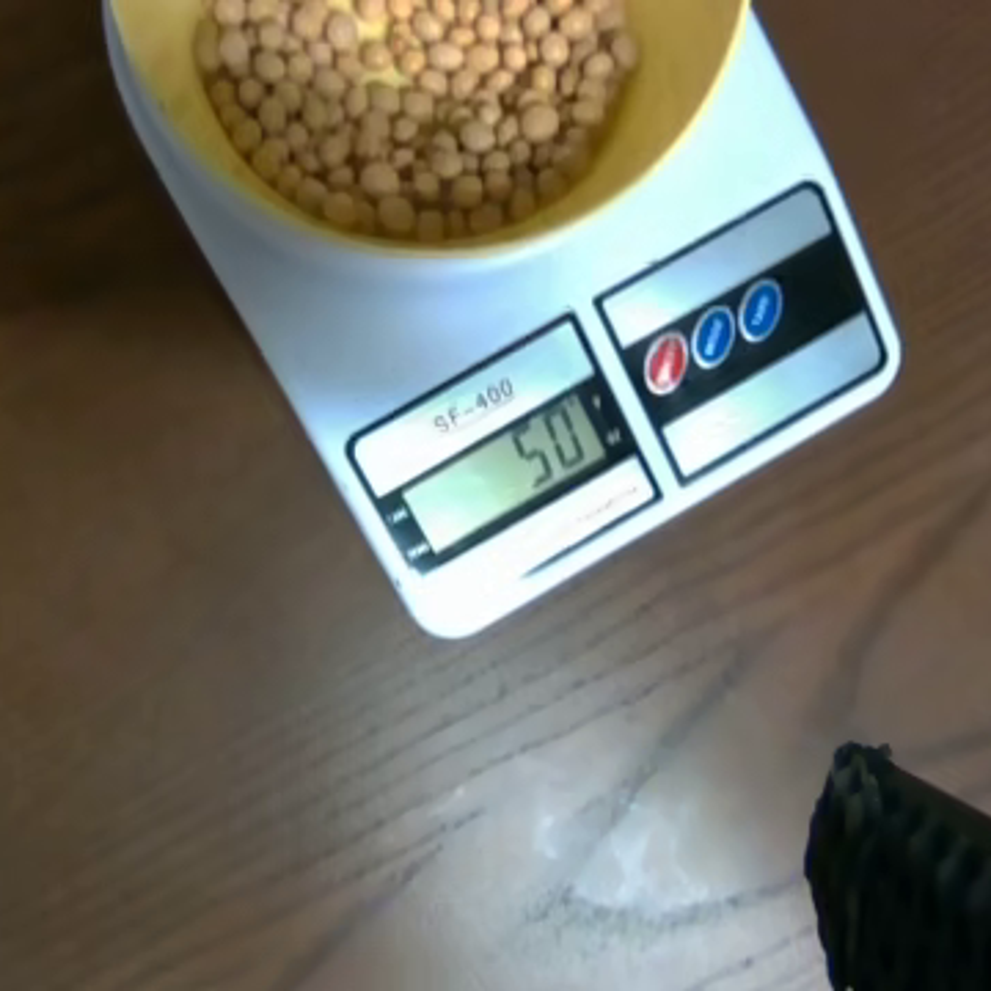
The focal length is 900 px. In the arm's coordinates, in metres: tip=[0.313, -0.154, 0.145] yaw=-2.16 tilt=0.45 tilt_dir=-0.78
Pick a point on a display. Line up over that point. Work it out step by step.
Display: at (532, 455)
Spot straight below the gripper: (347, 612)
Error right in the picture ≈ 0.047 m
Error up in the picture ≈ 0.043 m
Picture right, in the arm's axes = (cos(yaw), sin(yaw)) = (cos(-2.16), sin(-2.16)) = (-0.556, -0.831)
Picture up, in the arm's axes = (-sin(yaw), cos(yaw)) = (0.831, -0.556)
Move = error right × picture right + error up × picture up = 0.047 × (-0.556, -0.831) + 0.043 × (0.831, -0.556) = (0.010, -0.063) m
Target = tip + move = (0.313, -0.154) + (0.010, -0.063) = (0.323, -0.217) m
Distance to move = √(0.010² + (-0.063)²) = 0.064 m
Lined up before the move (within 0.02 m)? 0.064 ≥ 0.02, so no
